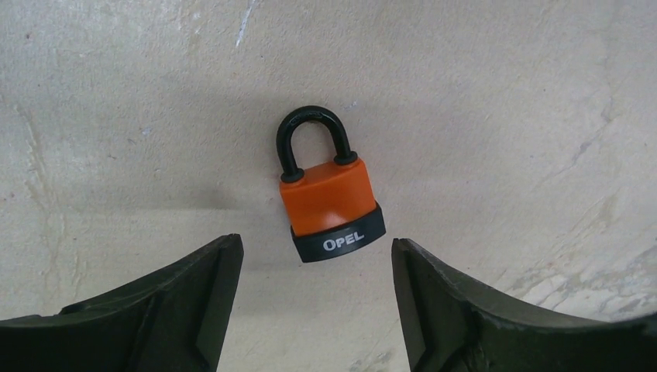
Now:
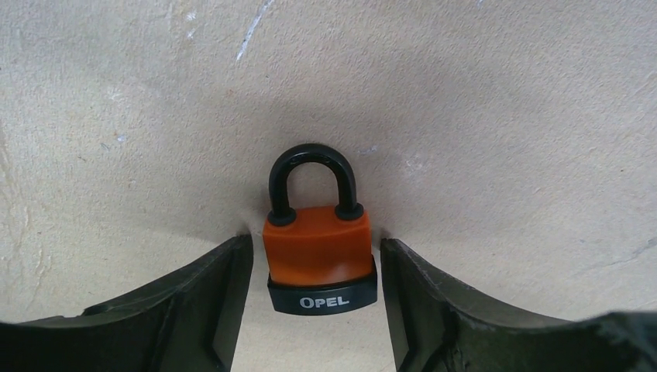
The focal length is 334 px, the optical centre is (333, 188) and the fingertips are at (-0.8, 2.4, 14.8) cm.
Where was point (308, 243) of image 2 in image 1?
[319, 189]
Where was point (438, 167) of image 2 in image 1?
[407, 111]
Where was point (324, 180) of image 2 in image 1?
[320, 139]
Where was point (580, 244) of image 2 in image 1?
[531, 159]
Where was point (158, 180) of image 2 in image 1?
[180, 166]
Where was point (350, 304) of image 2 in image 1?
[365, 238]
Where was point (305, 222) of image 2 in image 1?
[312, 175]
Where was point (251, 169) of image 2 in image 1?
[258, 140]
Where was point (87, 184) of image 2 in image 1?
[117, 181]
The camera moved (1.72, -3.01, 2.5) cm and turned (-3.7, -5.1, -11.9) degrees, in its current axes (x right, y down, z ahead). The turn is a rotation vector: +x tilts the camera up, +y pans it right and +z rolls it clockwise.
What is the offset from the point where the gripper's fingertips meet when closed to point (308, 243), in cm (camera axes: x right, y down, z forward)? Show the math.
Same point in image 1: (319, 189)
Lens distortion: small
Corrected for the turn = (319, 189) rotated by (3.7, 5.1, 11.9) degrees = (351, 168)
Parallax in y = 168 − 243 = -75 px
Pixels from centre = 168 − 188 = -20 px
Depth = (focal length × move down − pixels from centre × move ahead) ÷ parallax = (334 × (-3.01) − (-20) × 2.5) ÷ (-75) = (-1005.34 − (-50)) ÷ (-75) = -955.34 ÷ (-75) = 12.7 cm
Right of the camera = (x − centre x) × depth ÷ focal length = (308 − 333) × 12.7 ÷ 334 = -1.0 cm
Down from the camera = (y − centre y) × depth ÷ focal length = (243 − 188) × 12.7 ÷ 334 = 2.1 cm
Offset = (right, down, depth) − fingertips = (-1.0, 2.1, 12.7) − (-0.8, 2.4, 14.8) = (-0.2, -0.3, -2.1) cm
Between the fingers? maybe
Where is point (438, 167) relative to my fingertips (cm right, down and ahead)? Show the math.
Same point in image 1: (407, 111)
Lens distortion: small
Corrected for the turn = (407, 111) rotated by (3.7, 5.1, 11.9) degrees = (458, 107)
Parallax in y = 107 − 167 = -60 px
Pixels from centre = 107 − 188 = -81 px
Depth = (focal length × move down − pixels from centre × move ahead) ÷ parallax = (334 × (-3.01) − (-81) × 2.5) ÷ (-60) = (-1005.34 − (-202.5)) ÷ (-60) = -802.84 ÷ (-60) = 13.4 cm
Right of the camera = (x − centre x) × depth ÷ focal length = (438 − 333) × 13.4 ÷ 334 = 4.2 cm
Down from the camera = (y − centre y) × depth ÷ focal length = (167 − 188) × 13.4 ÷ 334 = -0.8 cm
Offset = (right, down, depth) − fingertips = (4.2, -0.8, 13.4) − (-0.8, 2.4, 14.8) = (5.0, -3.2, -1.4) cm
Between the fingers? no
